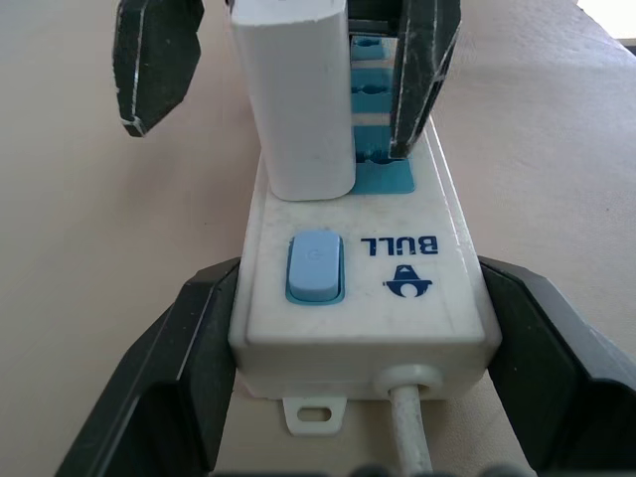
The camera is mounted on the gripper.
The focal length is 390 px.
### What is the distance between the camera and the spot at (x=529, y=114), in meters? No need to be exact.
0.19 m

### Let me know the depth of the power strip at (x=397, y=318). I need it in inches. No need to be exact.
3 in

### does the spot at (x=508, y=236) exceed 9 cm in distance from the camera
Yep

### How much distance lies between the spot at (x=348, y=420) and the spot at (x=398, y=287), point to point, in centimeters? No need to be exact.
4 cm

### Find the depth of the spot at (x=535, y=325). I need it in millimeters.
69 mm

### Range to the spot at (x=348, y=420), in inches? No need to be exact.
4 in

